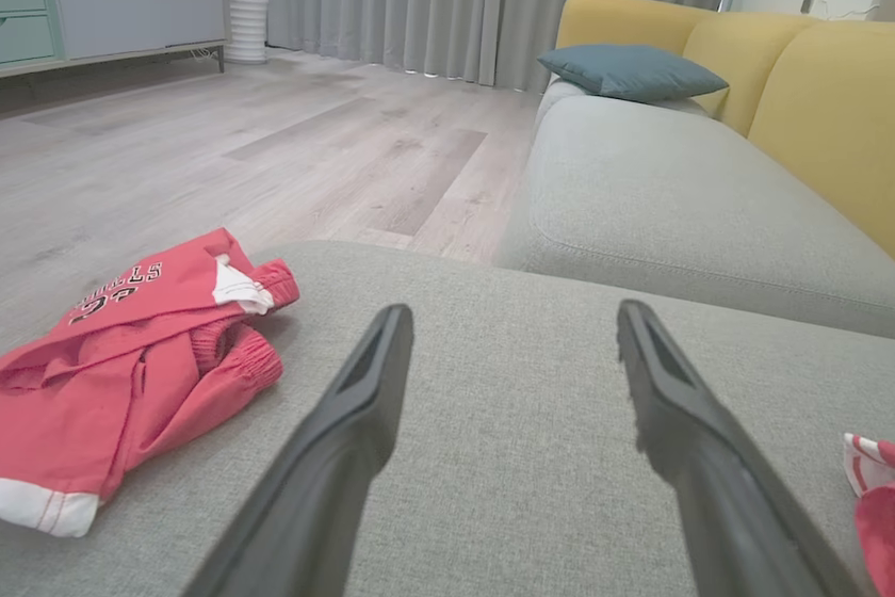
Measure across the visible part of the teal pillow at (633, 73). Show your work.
Actual size ≈ 54.4 cm
Edges: (551, 71), (716, 75)
Size in pixels = √((716 − 551)² + (75 − 71)²) = 165 px
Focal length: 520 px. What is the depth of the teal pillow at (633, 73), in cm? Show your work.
Depth = focal length × actual size / size in pixels = 520 × 54.4 / 165 = 171.4 cm
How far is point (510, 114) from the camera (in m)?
2.85
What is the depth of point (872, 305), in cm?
62.5
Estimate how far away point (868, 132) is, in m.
0.94
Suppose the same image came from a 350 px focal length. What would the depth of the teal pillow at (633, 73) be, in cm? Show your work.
Depth = focal length × actual size / size in pixels = 350 × 54.4 / 165 = 115.4 cm
